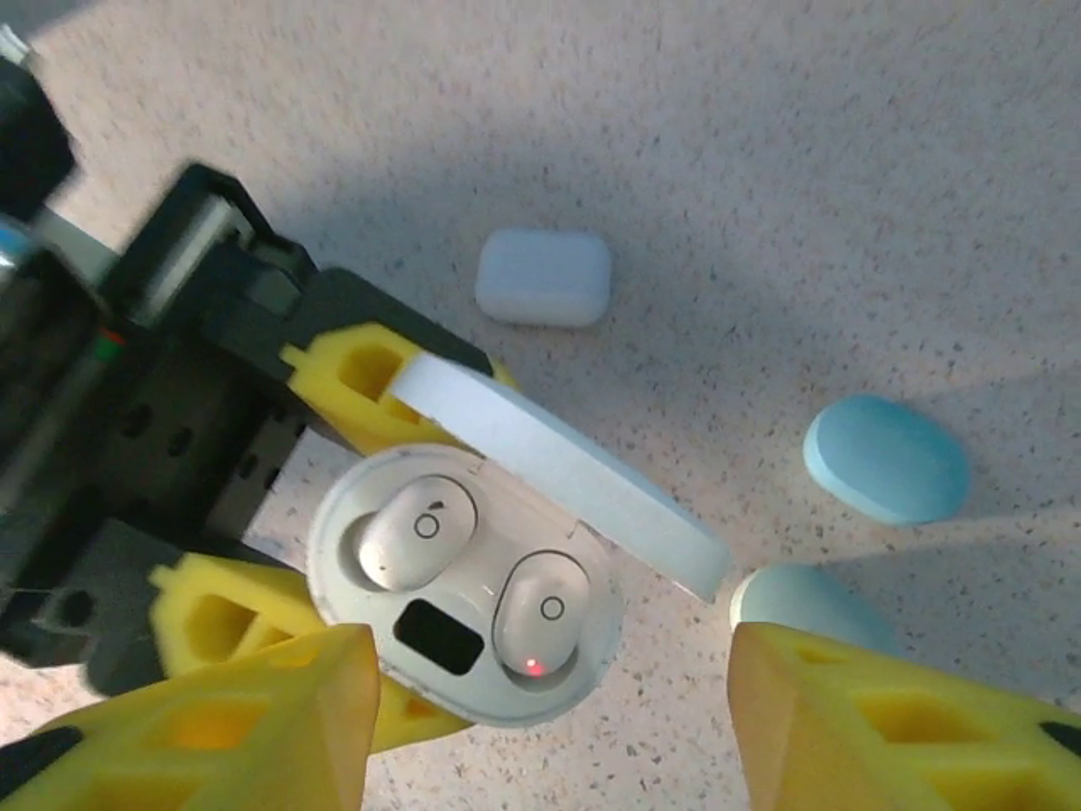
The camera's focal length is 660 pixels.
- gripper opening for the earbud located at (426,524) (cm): 1.5
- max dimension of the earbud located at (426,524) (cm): 2.1
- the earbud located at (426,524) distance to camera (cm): 11.0
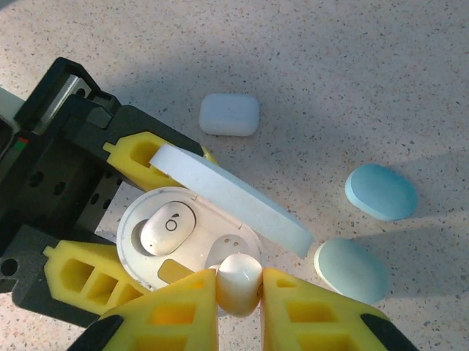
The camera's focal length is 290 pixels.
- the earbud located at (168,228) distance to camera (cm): 10.1
